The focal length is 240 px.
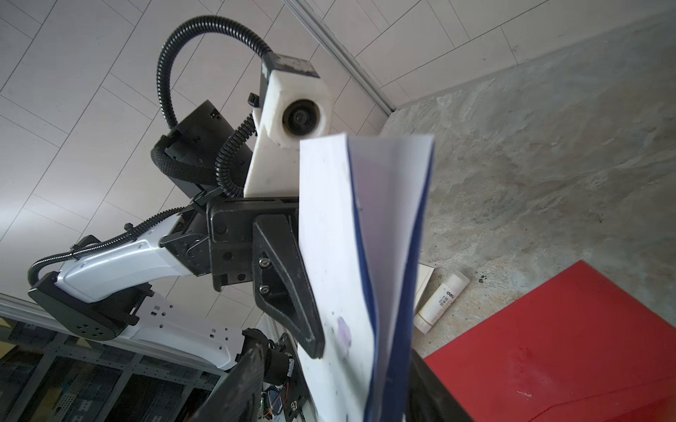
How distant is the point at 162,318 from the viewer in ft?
1.313

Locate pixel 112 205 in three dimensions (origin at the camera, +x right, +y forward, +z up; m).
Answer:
(-0.578, 0.641, 0.056)

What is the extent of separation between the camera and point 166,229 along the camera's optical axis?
280mm

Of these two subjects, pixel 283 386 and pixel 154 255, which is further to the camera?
pixel 283 386

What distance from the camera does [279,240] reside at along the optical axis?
137 millimetres

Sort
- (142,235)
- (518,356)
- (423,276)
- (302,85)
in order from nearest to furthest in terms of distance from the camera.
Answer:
(302,85)
(518,356)
(142,235)
(423,276)

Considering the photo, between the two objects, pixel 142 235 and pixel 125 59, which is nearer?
pixel 142 235

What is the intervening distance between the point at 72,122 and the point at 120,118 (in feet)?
0.324

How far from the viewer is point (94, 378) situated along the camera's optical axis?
1.608 meters

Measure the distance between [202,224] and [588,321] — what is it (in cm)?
40.3

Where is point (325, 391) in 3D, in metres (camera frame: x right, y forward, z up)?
(0.000, 0.108, -0.070)

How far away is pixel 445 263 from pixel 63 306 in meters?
0.532

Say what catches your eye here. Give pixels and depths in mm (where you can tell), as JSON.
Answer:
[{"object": "letter", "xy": [329, 237]}, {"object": "red envelope", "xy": [567, 347], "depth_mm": 232}]

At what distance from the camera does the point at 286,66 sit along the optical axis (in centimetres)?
11.9

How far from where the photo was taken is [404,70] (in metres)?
0.668

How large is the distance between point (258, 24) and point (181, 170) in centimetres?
68.3

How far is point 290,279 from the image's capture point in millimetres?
121

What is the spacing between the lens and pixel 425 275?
399 millimetres
